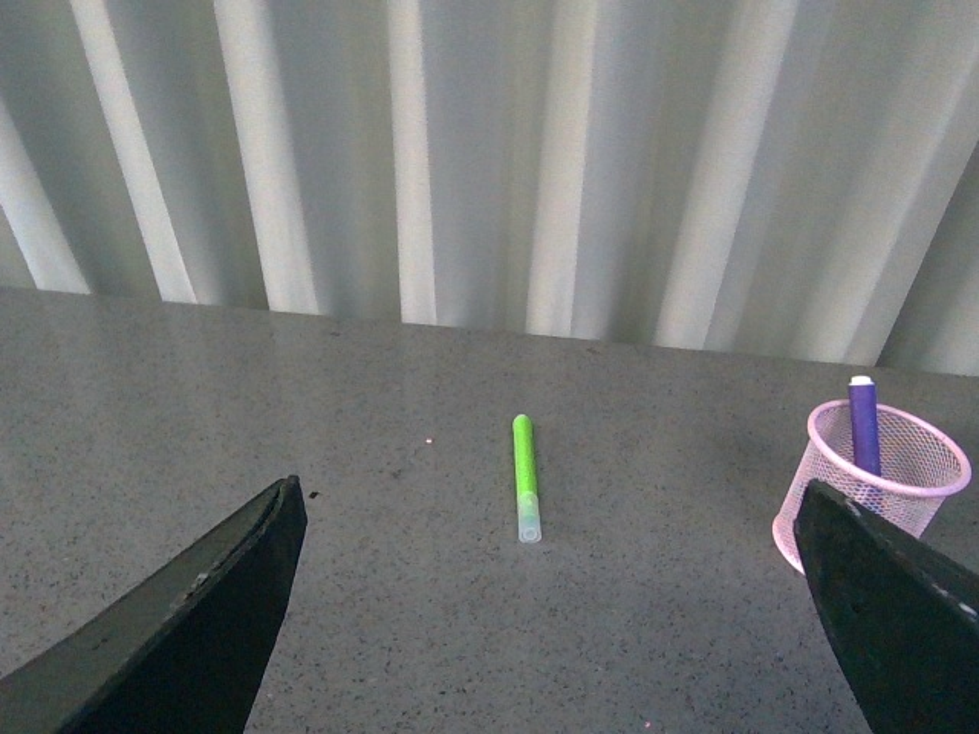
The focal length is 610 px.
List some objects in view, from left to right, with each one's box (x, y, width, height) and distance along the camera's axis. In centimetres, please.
1. white curtain: [0, 0, 979, 375], 59.3 cm
2. green marker: [512, 414, 30, 129], 42.6 cm
3. pink mesh basket: [772, 399, 199, 173], 40.0 cm
4. purple marker: [849, 376, 32, 100], 39.9 cm

